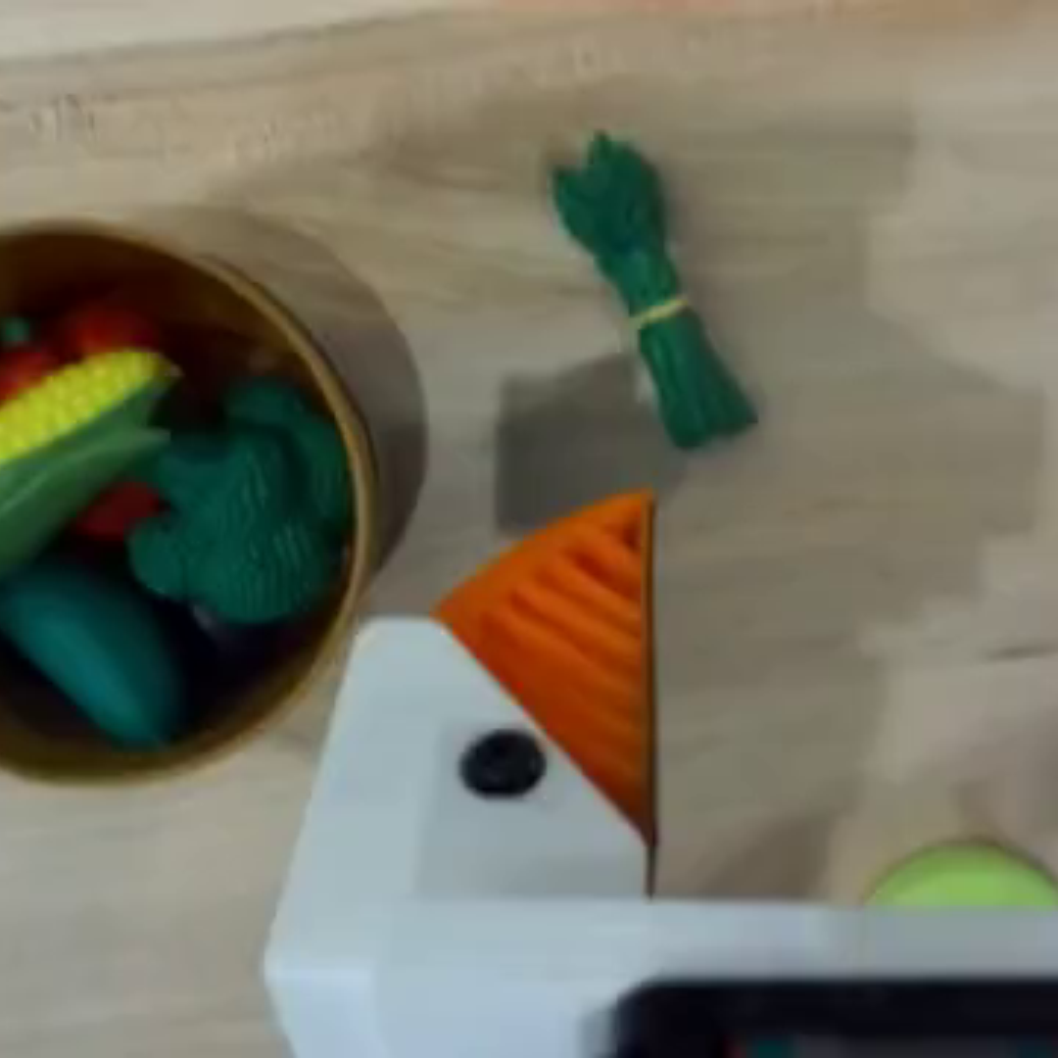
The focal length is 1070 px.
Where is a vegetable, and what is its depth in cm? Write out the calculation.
Position in the image: (656, 289)
Edges: (587, 144), (708, 441)
Apparent size = sqrt((708 - 587)^2 + (441 - 144)^2) = 321 px
Real size ≈ 9.8 cm
Distance = focal length * real size / apparent size = 1070 * 9.8 / 321 = 32.7 cm
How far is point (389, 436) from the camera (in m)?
0.354
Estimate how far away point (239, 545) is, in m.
0.279
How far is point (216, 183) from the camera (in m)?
0.339
